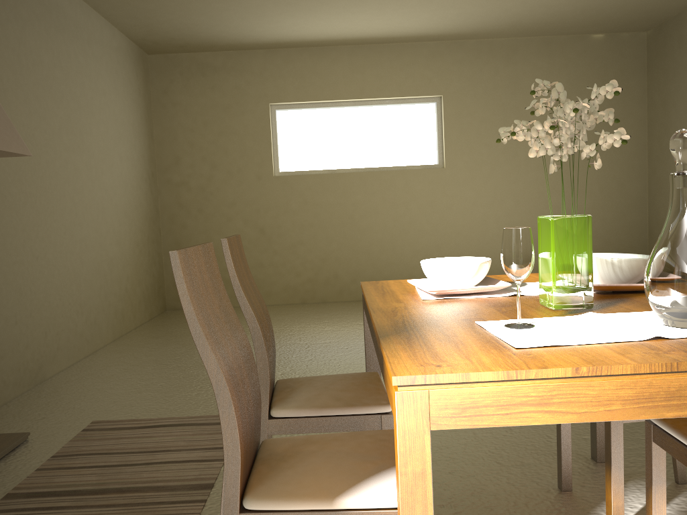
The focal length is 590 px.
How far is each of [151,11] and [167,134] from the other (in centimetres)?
174

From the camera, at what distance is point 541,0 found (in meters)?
5.67

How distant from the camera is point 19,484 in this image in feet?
8.20

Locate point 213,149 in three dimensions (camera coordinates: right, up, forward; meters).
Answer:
(-1.52, 1.27, 6.97)

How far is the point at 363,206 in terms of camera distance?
7041mm

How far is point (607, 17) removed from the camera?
6.32 m

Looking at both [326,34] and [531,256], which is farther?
[326,34]

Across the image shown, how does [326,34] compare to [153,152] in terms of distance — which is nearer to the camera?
[326,34]

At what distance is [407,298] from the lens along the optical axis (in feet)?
6.31

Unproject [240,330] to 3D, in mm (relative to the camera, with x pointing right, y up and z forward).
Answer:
(-272, -192, 1572)

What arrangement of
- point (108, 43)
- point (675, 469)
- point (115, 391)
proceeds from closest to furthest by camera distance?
point (675, 469), point (115, 391), point (108, 43)

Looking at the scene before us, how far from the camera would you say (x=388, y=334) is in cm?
138

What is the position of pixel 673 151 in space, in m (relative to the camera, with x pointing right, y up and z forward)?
(0.71, 0.23, 1.28)

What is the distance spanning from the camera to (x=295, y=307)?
689 centimetres

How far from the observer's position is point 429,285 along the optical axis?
2.07 metres

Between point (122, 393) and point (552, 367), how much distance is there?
3320 mm

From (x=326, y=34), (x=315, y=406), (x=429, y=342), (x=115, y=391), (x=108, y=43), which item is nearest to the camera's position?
(x=429, y=342)

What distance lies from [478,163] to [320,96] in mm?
2019

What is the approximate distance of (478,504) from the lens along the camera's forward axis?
215 centimetres

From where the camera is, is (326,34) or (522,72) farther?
(522,72)

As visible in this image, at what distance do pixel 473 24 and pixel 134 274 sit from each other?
441cm

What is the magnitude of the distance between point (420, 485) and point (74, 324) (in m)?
4.24

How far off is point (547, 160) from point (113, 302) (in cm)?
503
